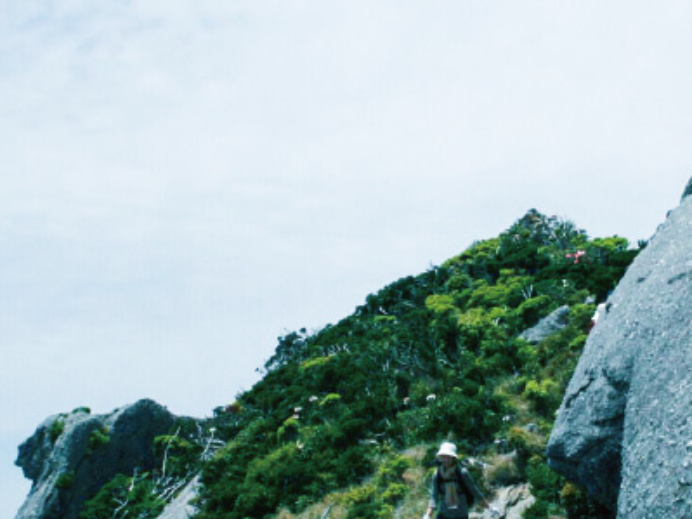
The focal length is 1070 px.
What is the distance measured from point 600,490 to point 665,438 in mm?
2898

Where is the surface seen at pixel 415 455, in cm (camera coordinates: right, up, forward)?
(149, -420, 2265)

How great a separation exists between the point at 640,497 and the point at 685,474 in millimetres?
785

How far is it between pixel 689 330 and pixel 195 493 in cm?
1775

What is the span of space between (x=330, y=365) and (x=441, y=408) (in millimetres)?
8210

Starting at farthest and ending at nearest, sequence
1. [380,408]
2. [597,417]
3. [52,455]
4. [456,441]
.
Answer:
[52,455] > [380,408] > [456,441] > [597,417]

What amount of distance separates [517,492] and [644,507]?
7684 millimetres

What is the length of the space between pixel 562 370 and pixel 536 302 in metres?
5.90

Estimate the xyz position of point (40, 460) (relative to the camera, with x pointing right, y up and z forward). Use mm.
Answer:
(-9531, -6338, 33917)

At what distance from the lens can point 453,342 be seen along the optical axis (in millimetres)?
28824

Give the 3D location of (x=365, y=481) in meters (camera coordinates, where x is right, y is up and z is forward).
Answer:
(0.41, -4.75, 22.62)

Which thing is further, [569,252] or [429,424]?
[569,252]

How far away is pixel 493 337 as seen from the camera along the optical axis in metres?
26.8

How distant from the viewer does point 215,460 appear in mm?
28207

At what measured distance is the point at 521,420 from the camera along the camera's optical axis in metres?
21.7

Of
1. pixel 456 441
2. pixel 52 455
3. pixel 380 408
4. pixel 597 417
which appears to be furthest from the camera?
pixel 52 455

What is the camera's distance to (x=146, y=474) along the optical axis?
31.5 m

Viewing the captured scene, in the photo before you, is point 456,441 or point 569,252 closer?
point 456,441

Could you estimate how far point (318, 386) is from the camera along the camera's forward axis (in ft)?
98.2

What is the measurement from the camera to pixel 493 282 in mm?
35049

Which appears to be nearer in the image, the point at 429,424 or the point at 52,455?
the point at 429,424

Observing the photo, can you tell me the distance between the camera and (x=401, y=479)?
2148 cm

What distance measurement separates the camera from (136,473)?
31.8 m
